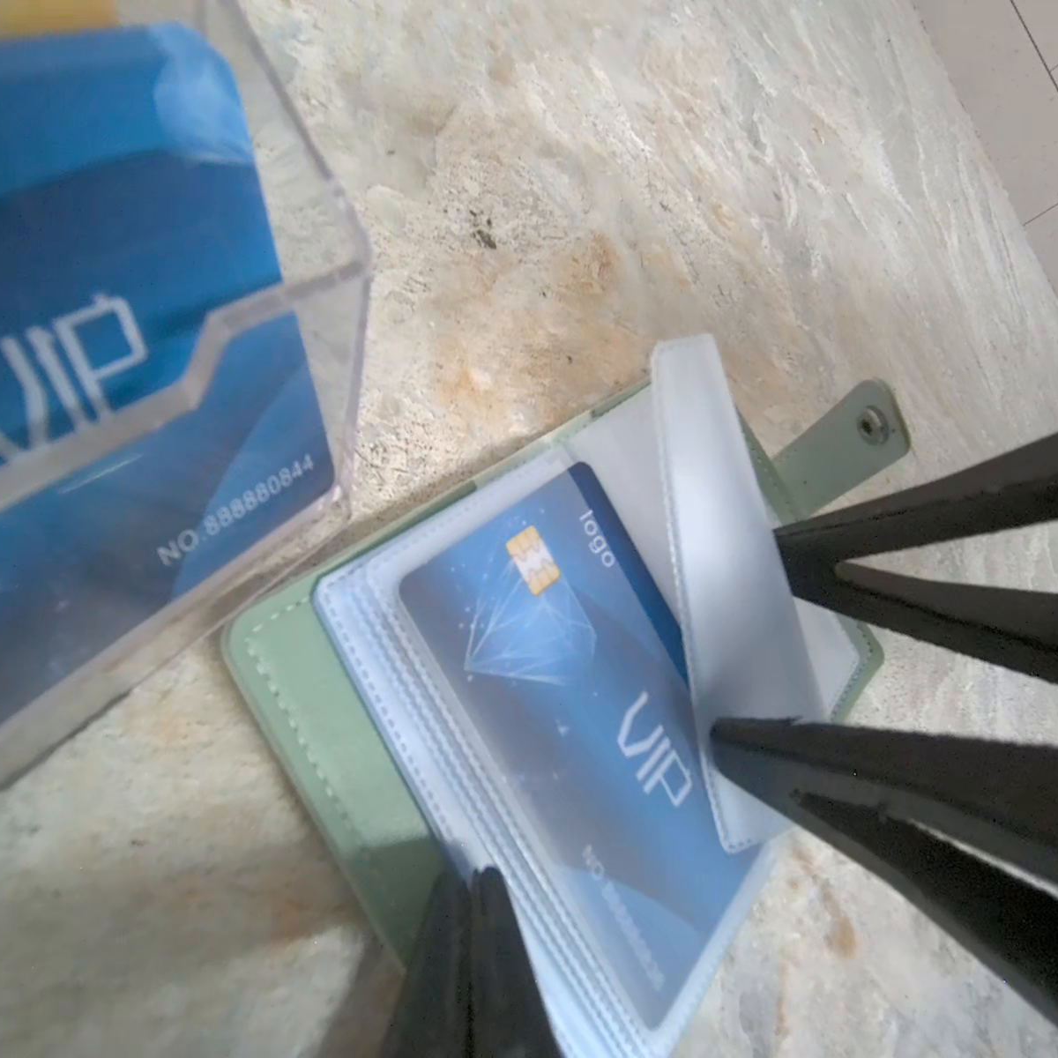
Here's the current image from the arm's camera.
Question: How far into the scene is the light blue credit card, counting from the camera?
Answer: 11.1 cm

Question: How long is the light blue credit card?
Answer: 8.6 cm

